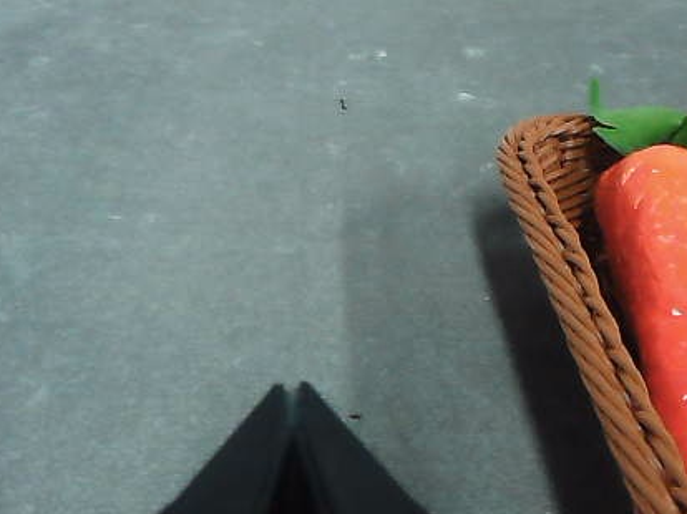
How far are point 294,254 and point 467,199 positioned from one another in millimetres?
99

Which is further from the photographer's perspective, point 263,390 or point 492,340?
point 492,340

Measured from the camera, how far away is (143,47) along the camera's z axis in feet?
1.793

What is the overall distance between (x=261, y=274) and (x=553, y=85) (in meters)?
0.270

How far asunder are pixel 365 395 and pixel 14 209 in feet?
0.688

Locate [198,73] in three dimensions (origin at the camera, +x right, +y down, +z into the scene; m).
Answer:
(-0.100, -0.127, 0.510)

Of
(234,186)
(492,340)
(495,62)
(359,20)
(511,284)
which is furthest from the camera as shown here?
(359,20)

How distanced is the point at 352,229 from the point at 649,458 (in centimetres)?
20.5

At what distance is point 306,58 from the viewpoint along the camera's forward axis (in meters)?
0.532

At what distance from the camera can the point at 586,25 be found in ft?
1.937

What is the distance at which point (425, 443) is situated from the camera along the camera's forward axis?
267mm

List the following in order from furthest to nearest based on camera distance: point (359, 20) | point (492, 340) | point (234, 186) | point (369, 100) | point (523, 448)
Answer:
1. point (359, 20)
2. point (369, 100)
3. point (234, 186)
4. point (492, 340)
5. point (523, 448)

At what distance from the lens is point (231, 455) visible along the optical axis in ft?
0.329

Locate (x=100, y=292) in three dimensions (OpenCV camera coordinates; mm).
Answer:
(-106, 16, 325)

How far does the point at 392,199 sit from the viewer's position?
0.389 m

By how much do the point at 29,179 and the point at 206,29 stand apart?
236 millimetres

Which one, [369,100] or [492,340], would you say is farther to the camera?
[369,100]

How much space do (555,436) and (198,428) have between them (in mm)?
125

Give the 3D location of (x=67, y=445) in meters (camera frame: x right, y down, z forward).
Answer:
(-0.096, 0.065, 0.261)

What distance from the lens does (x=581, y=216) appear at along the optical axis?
0.316 metres

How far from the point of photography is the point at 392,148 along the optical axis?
0.432 metres

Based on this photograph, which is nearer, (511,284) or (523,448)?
(523,448)

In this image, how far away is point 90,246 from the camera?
1.153 ft
